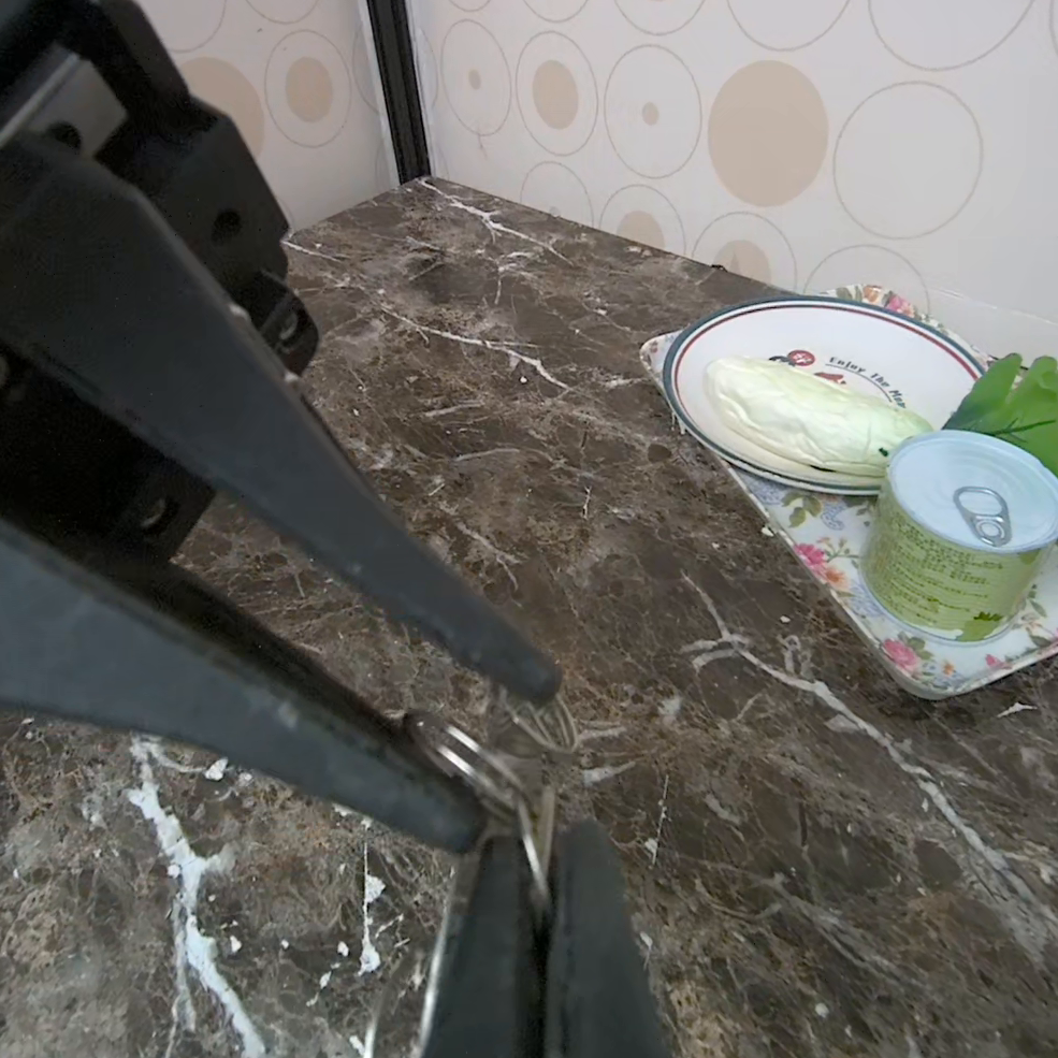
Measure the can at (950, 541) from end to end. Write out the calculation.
Physical size ≈ 9.3 cm
Edge pixels: (905, 622), (1006, 443)
Size in pixels = sqrt((1006 - 905)^2 + (622 - 443)^2) = 206 px
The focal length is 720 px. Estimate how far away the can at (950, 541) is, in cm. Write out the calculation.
Distance = focal length * physical size / size in pixels = 720 * 9.3 / 206 = 32.5 cm
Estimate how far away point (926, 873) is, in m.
0.274
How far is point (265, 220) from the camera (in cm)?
13.1
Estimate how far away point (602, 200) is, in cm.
73.1
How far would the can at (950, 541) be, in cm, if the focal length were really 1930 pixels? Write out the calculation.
Distance = focal length * physical size / size in pixels = 1930 * 9.3 / 206 = 87.1 cm
